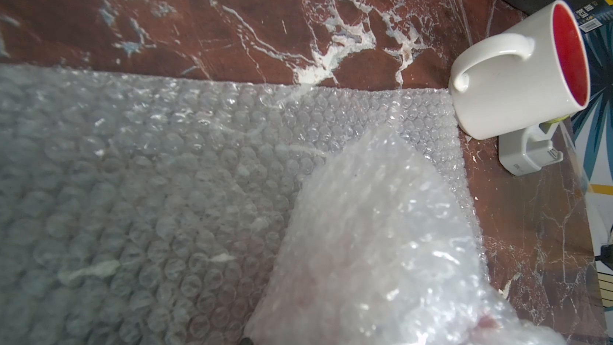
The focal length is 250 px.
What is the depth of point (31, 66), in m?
0.102
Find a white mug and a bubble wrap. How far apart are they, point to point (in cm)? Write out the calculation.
White mug: at (518, 84), depth ~ 20.4 cm
Bubble wrap: at (125, 185), depth ~ 11.3 cm
Offset across the image ~ 27.3 cm
Depth offset = 20.4 - 11.3 = 9.1 cm
Straight-line distance = sqrt(offset across the image**2 + depth offset**2) = sqrt(27.3**2 + 9.1**2) = 28.8 cm
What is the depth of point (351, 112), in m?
0.186
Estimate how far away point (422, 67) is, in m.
0.237
